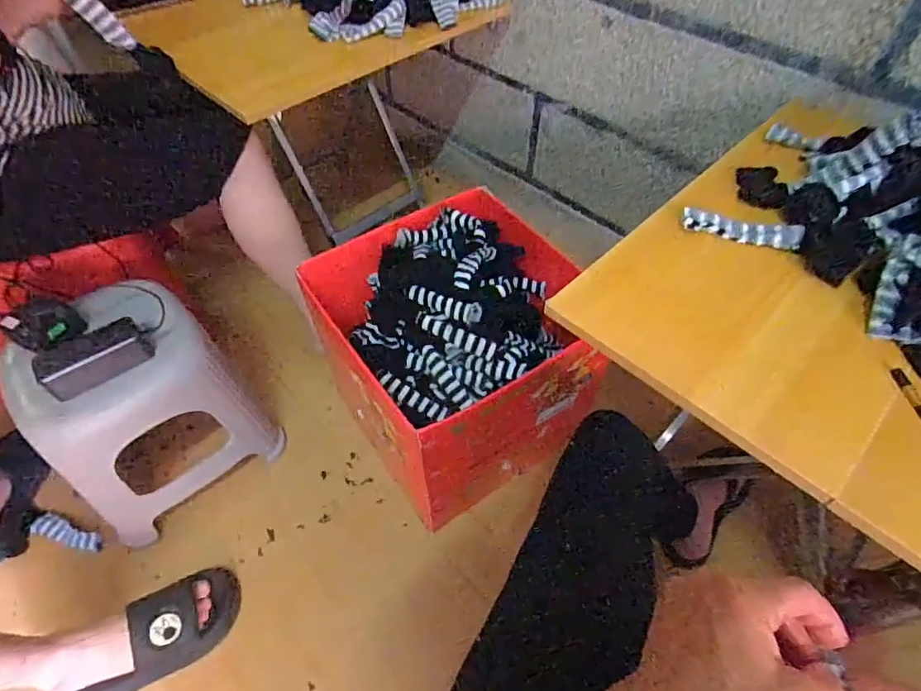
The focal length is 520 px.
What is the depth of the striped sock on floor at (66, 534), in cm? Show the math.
Edges: (32, 520), (103, 544)
Real size ≈ 12.6 cm
Size in the image = √((103 - 32)² + (544 - 520)²) = 75 px
Depth = focal length × real size / size in the image = 520 × 12.6 / 75 = 87.4 cm
